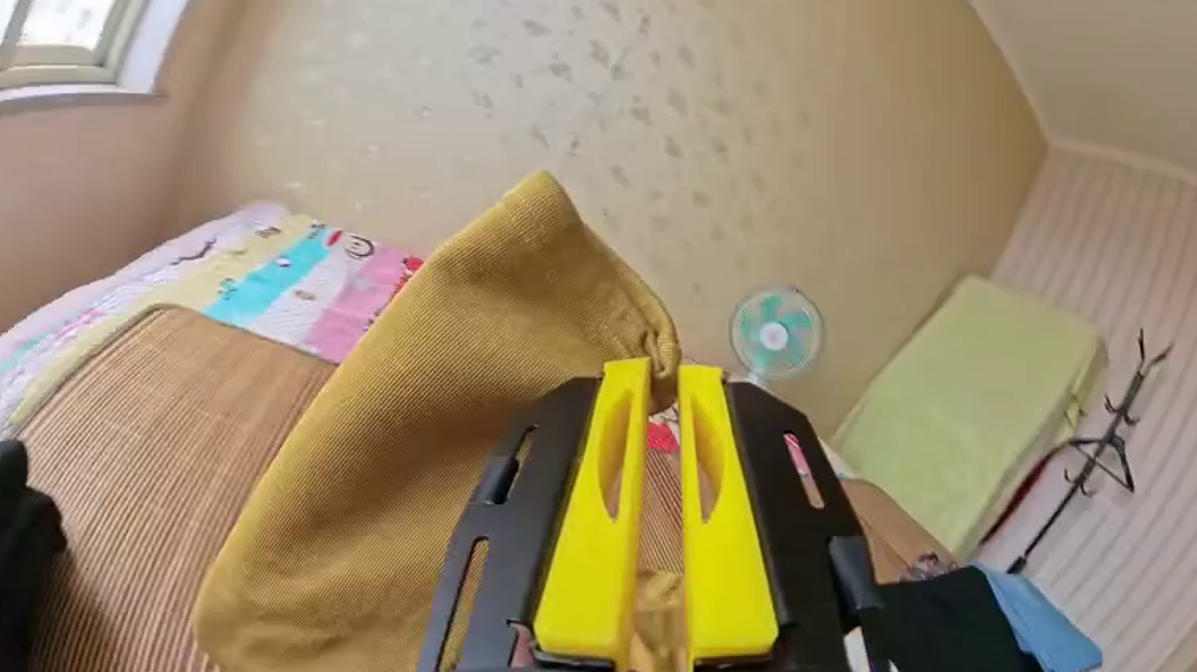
> Pushed sideways the short way to the frame's border, which border does the pale green cover at x=977, y=391 hit, right or left?
right
> If the two vertical halves of the frame changed places, would the pale green cover at x=977, y=391 be found to the right of the centre line?
no
